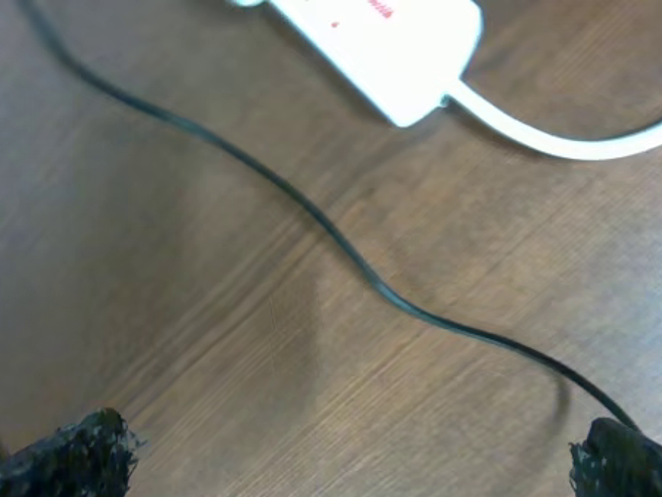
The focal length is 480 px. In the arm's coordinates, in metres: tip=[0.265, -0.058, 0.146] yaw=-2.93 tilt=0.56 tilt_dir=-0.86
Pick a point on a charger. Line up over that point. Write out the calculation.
Charger: pixel (397, 43)
Going straight down, the gripper lands at: (450, 346)
Gap right in the picture ≈ -0.021 m
Gap up in the picture ≈ 0.153 m
Picture right, in the arm's axes = (cos(yaw), sin(yaw)) = (cos(-2.93), sin(-2.93)) = (-0.978, -0.210)
Picture up, in the arm's axes = (-sin(yaw), cos(yaw)) = (0.210, -0.978)
Move = gap right × picture right + gap up × picture up = -0.021 × (-0.978, -0.210) + 0.153 × (0.210, -0.978) = (0.053, -0.145) m
Goal = tip + move = (0.265, -0.058) + (0.053, -0.145) = (0.318, -0.203) m
Distance to move = √(0.053² + (-0.145)²) = 0.154 m
Lined up already (within 0.02 m)? 0.154 ≥ 0.02, so no
